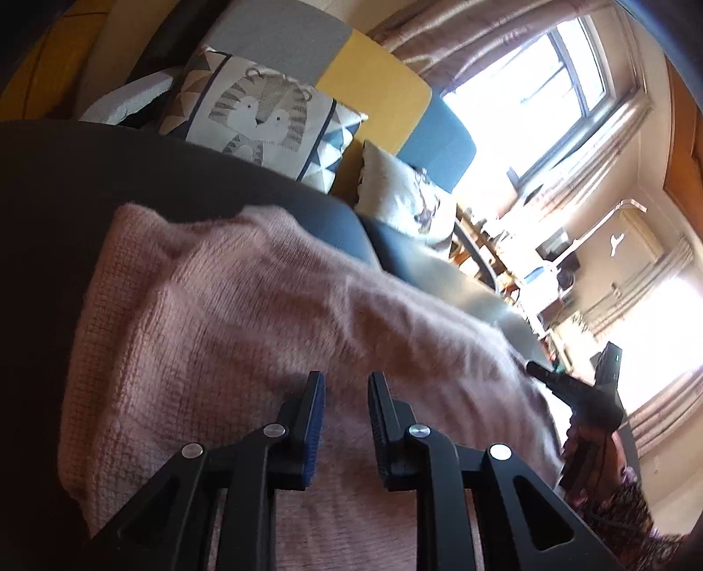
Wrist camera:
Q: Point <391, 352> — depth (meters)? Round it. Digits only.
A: 0.15
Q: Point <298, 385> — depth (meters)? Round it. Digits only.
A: 0.11
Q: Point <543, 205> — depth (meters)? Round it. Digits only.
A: 1.36
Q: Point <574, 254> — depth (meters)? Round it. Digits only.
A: 2.04
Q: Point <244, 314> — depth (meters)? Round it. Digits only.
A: 0.12
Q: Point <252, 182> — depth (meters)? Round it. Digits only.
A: 0.25
